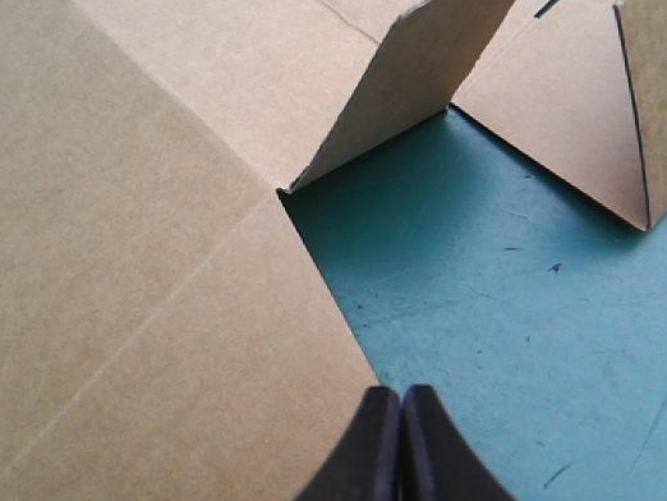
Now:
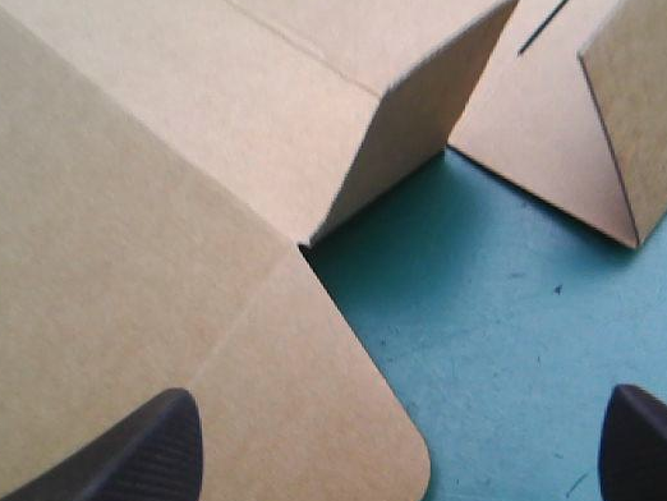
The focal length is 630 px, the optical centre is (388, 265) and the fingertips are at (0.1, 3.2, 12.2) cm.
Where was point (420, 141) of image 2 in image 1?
[423, 93]
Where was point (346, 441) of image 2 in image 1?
[309, 408]
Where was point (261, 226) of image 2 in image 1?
[237, 167]
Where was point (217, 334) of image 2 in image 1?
[176, 278]
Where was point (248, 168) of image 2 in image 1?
[229, 103]
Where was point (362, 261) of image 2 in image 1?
[346, 217]
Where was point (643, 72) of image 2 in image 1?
out of view
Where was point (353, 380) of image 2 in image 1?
[323, 342]
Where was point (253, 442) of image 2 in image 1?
[203, 399]
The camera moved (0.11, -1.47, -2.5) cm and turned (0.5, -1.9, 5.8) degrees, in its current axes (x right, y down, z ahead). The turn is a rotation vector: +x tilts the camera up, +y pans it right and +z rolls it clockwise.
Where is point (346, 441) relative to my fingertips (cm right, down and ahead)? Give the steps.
Same point in image 1: (309, 408)
Lens distortion: small
Corrected for the turn = (309, 408) rotated by (-0.5, 1.9, -5.8) degrees = (345, 420)
Disparity in y = 420 - 441 = -21 px
Pixels from centre = 420 - 265 = 155 px
Depth = (focal length · move down - pixels from centre · move ahead) / disparity = (630 · (-1.47) - 155 · (-2.5)) / (-21) = (-926.1 - (-387.5)) / (-21) = -538.6 / (-21) = 25.6 cm
Right of the camera = (x - centre x) · depth / focal length = (346 - 388) · 25.6 / 630 = -1.7 cm
Down from the camera = (y - centre y) · depth / focal length = (441 - 265) · 25.6 / 630 = 7.2 cm
Offset = (right, down, depth) - fingertips = (-1.7, 7.2, 25.6) - (0.1, 3.2, 12.2) = (-1.8, 4.0, 13.4) cm
If I closed now, would that point be between the fingertips? no
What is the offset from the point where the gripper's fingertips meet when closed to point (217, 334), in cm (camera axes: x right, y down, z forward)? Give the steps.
Same point in image 1: (176, 278)
Lens distortion: small
Corrected for the turn = (176, 278) rotated by (-0.5, 1.9, -5.8) degrees = (202, 303)
Disparity in y = 303 - 334 = -31 px
Pixels from centre = 303 - 265 = 38 px
Depth = (focal length · move down - pixels from centre · move ahead) / disparity = (630 · (-1.47) - 38 · (-2.5)) / (-31) = (-926.1 - (-95)) / (-31) = -831.1 / (-31) = 26.8 cm
Right of the camera = (x - centre x) · depth / focal length = (217 - 388) · 26.8 / 630 = -7.3 cm
Down from the camera = (y - centre y) · depth / focal length = (334 - 265) · 26.8 / 630 = 2.9 cm
Offset = (right, down, depth) - fingertips = (-7.3, 2.9, 26.8) - (0.1, 3.2, 12.2) = (-7.4, -0.3, 14.6) cm
If I closed now, would that point be between the fingertips? no
